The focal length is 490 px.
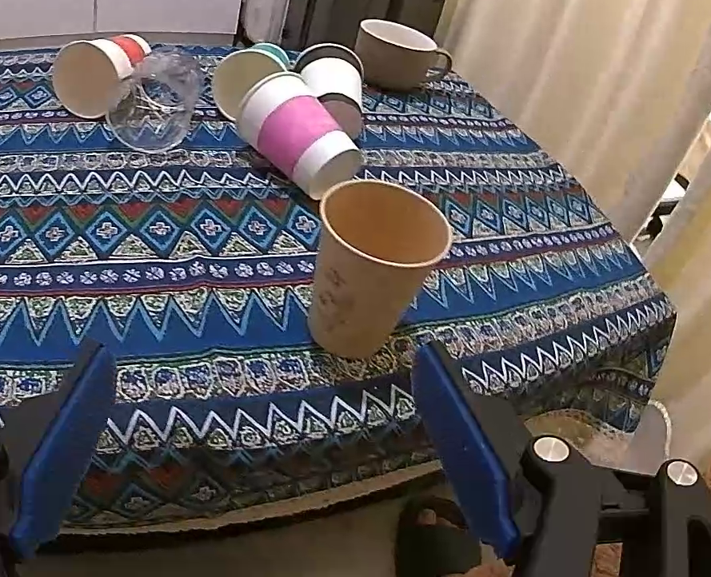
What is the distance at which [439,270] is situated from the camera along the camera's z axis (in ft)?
1.239

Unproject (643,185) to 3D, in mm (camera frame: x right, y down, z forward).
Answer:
(586, -180, 855)

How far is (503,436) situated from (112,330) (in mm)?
236

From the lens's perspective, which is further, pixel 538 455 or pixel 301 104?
pixel 301 104

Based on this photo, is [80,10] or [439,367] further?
[80,10]

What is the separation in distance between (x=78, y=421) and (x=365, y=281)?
0.170m

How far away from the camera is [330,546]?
23.70 inches

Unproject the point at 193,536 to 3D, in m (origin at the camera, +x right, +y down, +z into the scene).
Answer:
(-0.189, 0.324, 0.552)

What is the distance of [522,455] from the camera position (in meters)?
0.084

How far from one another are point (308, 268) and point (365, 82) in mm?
346

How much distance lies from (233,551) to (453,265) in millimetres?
453

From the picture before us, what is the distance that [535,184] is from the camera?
0.525 metres

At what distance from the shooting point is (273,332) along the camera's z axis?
29.2cm

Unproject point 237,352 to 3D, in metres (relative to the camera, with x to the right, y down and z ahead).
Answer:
(-0.066, 0.037, 0.275)

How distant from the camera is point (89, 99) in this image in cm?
37.1

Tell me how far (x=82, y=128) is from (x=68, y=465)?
38.8cm

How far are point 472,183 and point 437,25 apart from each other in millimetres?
1026

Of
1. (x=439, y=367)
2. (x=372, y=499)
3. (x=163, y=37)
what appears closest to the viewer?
(x=439, y=367)

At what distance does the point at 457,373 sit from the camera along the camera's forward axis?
0.355 ft

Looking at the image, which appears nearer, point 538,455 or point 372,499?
point 538,455

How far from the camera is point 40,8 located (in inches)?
45.04

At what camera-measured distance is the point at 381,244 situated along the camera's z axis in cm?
29.0

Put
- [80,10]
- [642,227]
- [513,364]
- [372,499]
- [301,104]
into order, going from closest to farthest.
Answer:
1. [513,364]
2. [301,104]
3. [372,499]
4. [642,227]
5. [80,10]
